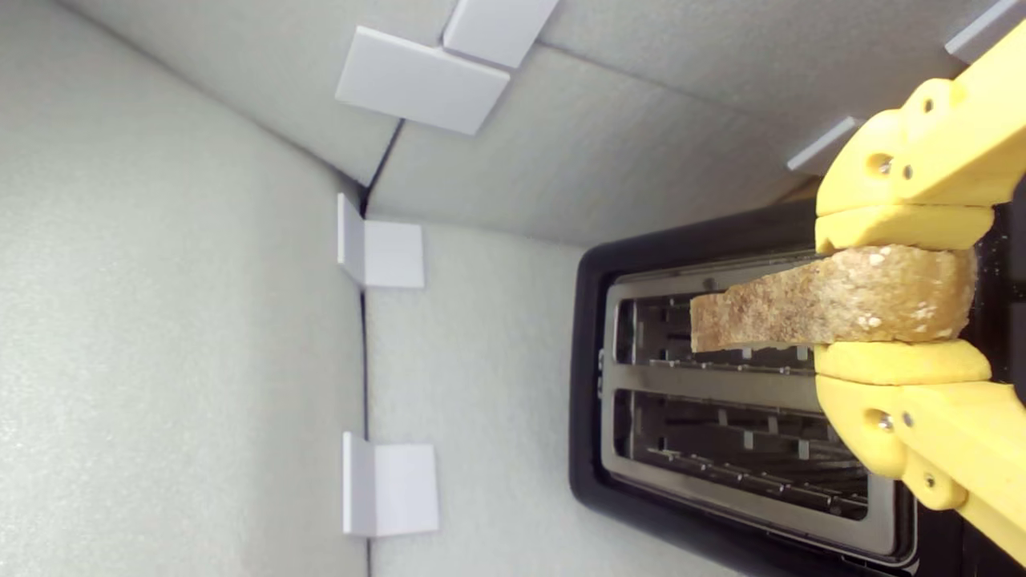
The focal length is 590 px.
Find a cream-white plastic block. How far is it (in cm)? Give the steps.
Pixel: (407, 81)
Endpoints: (345, 62), (494, 104)
Size in the image = √((494 - 345)² + (104 - 62)²) = 155 px
True size ≈ 13.0 cm
Distance from the camera = focal length × true size / size in the image = 590 × 13.0 / 155 = 49.5 cm
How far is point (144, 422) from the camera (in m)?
0.337
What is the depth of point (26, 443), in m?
0.285
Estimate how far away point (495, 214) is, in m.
0.675
